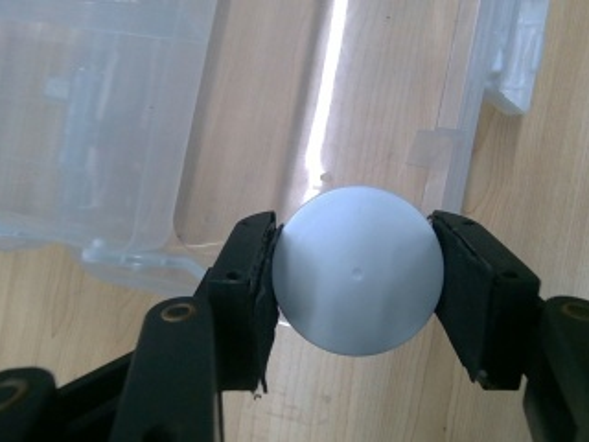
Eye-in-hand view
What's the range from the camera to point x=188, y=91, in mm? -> 302
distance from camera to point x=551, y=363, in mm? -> 61
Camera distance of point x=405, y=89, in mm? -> 270
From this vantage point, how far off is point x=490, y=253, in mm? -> 78
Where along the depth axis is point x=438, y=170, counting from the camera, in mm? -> 265
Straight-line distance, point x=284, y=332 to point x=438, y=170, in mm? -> 155
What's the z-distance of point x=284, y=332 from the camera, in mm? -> 285
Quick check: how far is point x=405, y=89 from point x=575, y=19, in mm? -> 116
